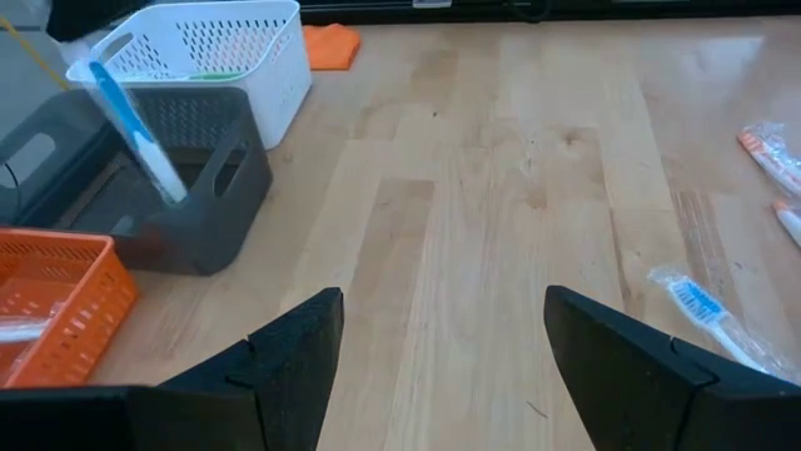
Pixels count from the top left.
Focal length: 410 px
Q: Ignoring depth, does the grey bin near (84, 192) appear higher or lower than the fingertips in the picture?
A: Higher
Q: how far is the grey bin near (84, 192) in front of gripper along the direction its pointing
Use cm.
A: 28.3 cm
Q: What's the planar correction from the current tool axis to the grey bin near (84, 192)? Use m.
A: Left: 0.324 m, down: 0.044 m
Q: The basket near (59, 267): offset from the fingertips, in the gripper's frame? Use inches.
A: Left: 10.8 in, down: 3.0 in, forward: 7.1 in
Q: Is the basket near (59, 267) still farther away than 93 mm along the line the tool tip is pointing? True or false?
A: True
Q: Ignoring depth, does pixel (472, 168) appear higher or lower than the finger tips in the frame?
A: Higher
